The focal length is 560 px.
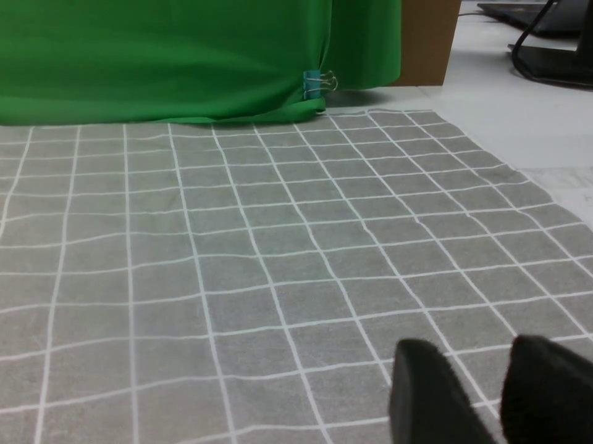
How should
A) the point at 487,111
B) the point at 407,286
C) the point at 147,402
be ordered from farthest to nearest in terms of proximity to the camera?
the point at 487,111, the point at 407,286, the point at 147,402

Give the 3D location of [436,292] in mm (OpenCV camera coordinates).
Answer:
(89, 45, 361)

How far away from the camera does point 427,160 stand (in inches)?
20.93

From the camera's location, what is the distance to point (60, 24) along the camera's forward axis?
0.535 m

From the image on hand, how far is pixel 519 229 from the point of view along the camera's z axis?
1.418 ft

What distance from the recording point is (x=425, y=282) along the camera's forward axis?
37.0 cm

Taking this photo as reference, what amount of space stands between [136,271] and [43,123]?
28.8cm

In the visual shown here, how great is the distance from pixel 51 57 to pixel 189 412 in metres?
0.424

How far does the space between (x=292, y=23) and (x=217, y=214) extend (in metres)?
0.236

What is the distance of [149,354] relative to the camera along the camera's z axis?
30.0 cm

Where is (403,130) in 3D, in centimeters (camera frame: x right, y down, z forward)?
(11.1, -9.6, 59.3)

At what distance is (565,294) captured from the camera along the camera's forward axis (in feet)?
1.205

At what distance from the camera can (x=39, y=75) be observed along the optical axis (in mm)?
557

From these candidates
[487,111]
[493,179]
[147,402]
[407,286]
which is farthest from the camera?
[487,111]

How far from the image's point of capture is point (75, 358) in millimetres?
294

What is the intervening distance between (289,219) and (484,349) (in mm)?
172

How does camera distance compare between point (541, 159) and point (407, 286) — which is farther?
point (541, 159)

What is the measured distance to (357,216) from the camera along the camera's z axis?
1.434ft

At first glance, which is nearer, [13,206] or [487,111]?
[13,206]

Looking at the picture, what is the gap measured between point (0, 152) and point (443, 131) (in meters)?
0.435

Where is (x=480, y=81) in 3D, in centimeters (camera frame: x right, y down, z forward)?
(23.7, -18.2, 74.5)

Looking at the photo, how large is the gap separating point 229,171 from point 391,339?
0.767 feet
